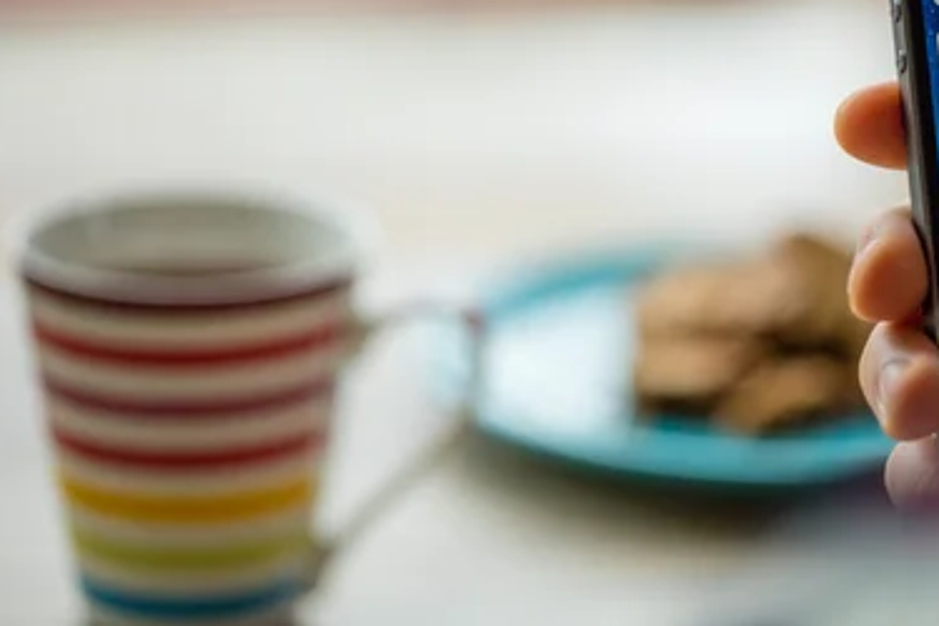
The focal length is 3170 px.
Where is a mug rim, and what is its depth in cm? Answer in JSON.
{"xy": [204, 286], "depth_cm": 73.3}
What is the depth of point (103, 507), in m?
0.740
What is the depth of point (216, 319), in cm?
73.0
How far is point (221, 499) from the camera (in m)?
0.740
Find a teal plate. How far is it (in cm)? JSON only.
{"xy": [594, 399], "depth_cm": 88.1}
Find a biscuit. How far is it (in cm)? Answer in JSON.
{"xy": [787, 394], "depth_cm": 85.6}
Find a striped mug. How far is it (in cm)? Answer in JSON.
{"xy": [199, 404], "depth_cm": 73.3}
